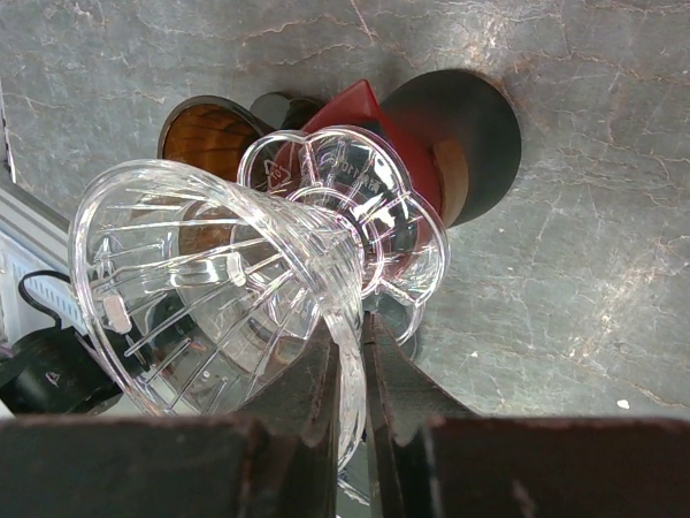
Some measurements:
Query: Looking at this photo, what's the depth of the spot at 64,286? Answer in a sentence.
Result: By my estimate, the spot at 64,286 is 20.7in from the camera.
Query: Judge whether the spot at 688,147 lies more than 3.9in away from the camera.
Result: yes
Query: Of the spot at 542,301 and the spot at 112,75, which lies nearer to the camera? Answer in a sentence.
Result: The spot at 542,301 and the spot at 112,75 differ in depth, and the closer of them is the spot at 542,301.
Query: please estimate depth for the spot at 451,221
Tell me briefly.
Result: The camera is separated from the spot at 451,221 by 9.1in.
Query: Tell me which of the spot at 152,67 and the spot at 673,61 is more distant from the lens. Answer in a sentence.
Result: When the spot at 152,67 and the spot at 673,61 are compared by camera distance, the farther is the spot at 152,67.
